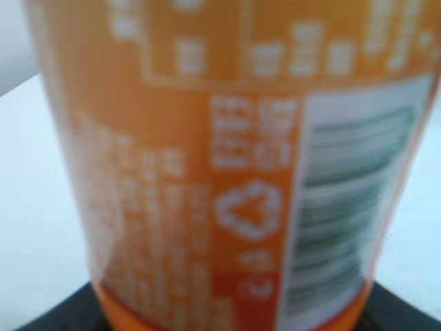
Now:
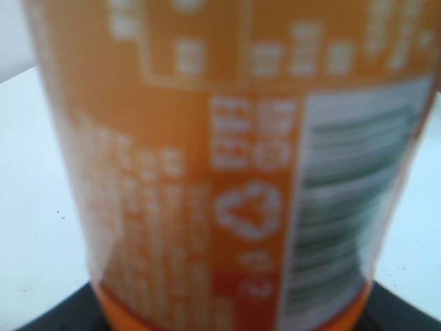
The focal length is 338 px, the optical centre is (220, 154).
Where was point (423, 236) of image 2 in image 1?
out of view
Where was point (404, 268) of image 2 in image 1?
out of view
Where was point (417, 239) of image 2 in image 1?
out of view
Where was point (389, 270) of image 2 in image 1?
out of view
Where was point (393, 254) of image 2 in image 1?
out of view
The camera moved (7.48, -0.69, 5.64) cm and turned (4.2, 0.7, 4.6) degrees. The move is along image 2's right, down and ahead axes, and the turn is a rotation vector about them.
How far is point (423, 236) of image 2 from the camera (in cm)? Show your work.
Match in image 1: out of view, so can't triangulate
Depth: about 22.2 cm
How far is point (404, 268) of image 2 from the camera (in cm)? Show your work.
Match in image 1: out of view, so can't triangulate
Depth: about 20.0 cm
